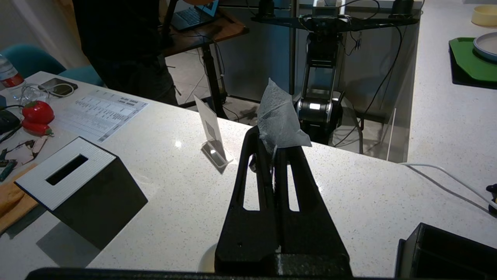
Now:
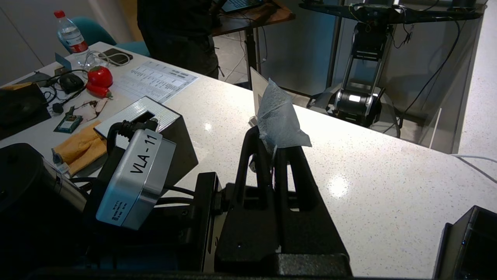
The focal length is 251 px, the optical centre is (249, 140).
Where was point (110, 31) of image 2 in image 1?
[59, 56]
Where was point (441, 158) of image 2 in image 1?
[392, 168]
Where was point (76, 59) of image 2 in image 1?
[10, 93]
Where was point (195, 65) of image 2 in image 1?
[148, 88]
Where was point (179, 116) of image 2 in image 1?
[115, 158]
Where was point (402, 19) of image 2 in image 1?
[349, 27]
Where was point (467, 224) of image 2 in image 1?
[415, 243]
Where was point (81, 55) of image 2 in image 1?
[16, 89]
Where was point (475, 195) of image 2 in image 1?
[425, 203]
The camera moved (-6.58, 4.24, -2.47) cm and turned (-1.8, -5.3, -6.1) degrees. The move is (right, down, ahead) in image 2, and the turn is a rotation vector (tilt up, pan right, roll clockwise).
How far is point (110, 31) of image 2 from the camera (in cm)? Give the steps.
In image 1: (59, 56)
Lens distortion: small
Without the rotation = (59, 56) rotated by (1.8, 5.3, 6.1) degrees = (101, 35)
Shift in x = 101 − 110 = -9 px, too small to triangulate
Depth ≈ 226.5 cm
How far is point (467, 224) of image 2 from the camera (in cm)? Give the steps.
In image 1: (415, 243)
Lens distortion: small
Without the rotation = (415, 243) rotated by (1.8, 5.3, 6.1) degrees = (435, 260)
Shift in y = 260 − 224 = 36 px
Pixels from centre = 260 − 140 = 120 px
Depth = (focal length × move down − pixels from centre × move ahead) ÷ shift = (251 × 4.24 − 120 × (-2.47)) ÷ 36 = (1064.24 − (-296.4)) ÷ 36 = 1360.64 ÷ 36 = 37.8 cm
